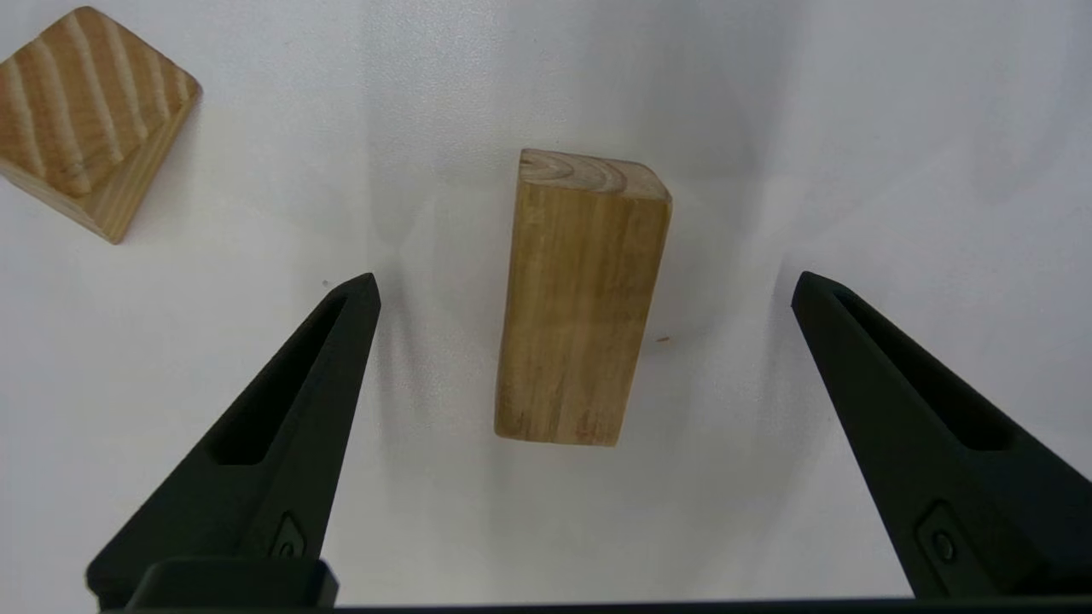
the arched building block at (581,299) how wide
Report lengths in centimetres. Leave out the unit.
2.9
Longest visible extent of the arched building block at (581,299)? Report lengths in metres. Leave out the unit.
0.065
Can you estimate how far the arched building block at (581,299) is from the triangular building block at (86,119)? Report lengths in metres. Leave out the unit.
0.105
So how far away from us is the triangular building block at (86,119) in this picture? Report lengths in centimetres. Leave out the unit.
10.9
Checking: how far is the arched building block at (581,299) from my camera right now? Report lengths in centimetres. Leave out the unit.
11.0
